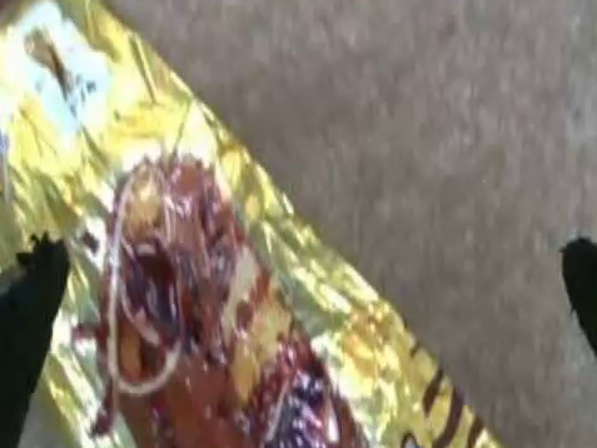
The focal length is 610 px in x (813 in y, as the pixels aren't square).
What distance separates the wrapper @ (217, 364) from the camera in millimeters? A rough figure will do. Digits only.
Answer:
141
what's the real distance the wrapper @ (217, 364) to the spot at pixel (91, 252)
Report lengths in millimeters. A rough figure will do. Digits only.
Answer:
39
Is the spot at pixel (223, 298) further away from the camera than the spot at pixel (467, 86)? Reply YES or NO.
Answer:
NO
What depth does the camera see the spot at pixel (542, 103) at in millimeters? A rough figure will do. Digits only.
Answer:
196
Judging from the image, how far is the spot at pixel (152, 1) from the spot at pixel (531, 417) in millimeters? A rough figure will do. Digits only.
Answer:
143
